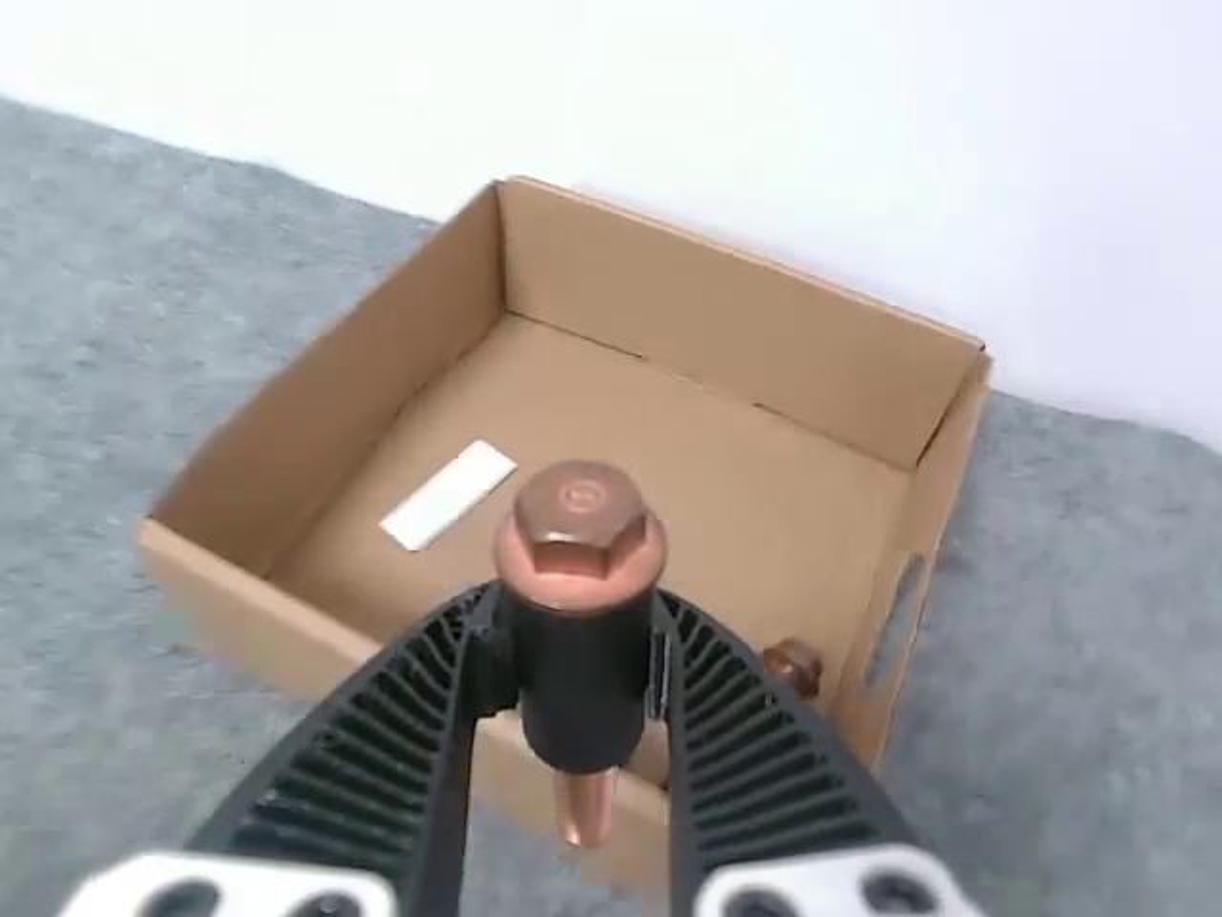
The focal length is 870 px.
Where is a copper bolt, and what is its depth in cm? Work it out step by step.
Location: (791, 660)
Edge pixels: (775, 646), (818, 683)
Span in pixels = √((818 - 775)² + (683 - 646)²) = 57 px
Physical span ≈ 1.7 cm
Distance from the camera = focal length · physical span / span in pixels = 870 · 1.7 / 57 = 25.9 cm
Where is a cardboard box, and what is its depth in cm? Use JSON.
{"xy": [787, 415], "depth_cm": 34.7}
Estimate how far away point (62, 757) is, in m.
0.25
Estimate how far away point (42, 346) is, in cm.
34.0
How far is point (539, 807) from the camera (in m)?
0.23
